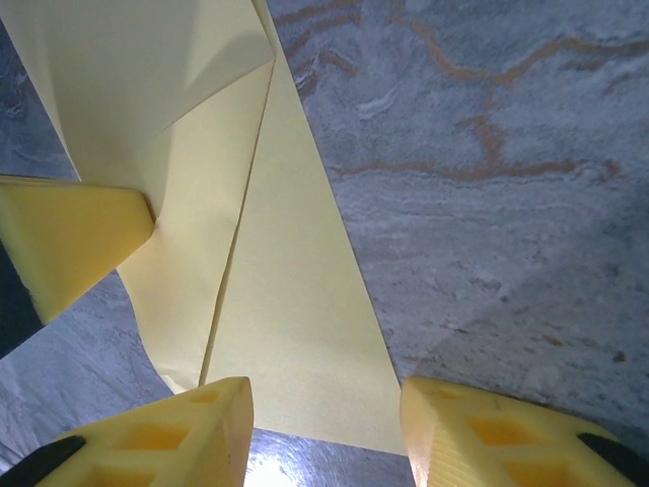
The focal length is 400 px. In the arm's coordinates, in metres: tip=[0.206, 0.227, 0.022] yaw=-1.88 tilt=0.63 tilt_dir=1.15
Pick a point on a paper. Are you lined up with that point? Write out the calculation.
Paper: pixel (169, 98)
Going straight down, the gripper lands at: (350, 372)
Offset right in the image ≈ -0.053 m
Offset up in the image ≈ 0.065 m
Image right, in the arm's axes = (cos(yaw), sin(yaw)) = (cos(-1.88), sin(-1.88)) = (-0.304, -0.953)
Image up, in the arm's axes = (-sin(yaw), cos(yaw)) = (0.953, -0.304)
Move = offset right × image right + offset up × image up = -0.053 × (-0.304, -0.953) + 0.065 × (0.953, -0.304) = (0.078, 0.031) m
New position = tip + move = (0.206, 0.227) + (0.078, 0.031) = (0.284, 0.258) m
Length of the move = √(0.078² + 0.031²) = 0.084 m
Lined up (within 0.02 m)? 0.084 ≥ 0.02, so no
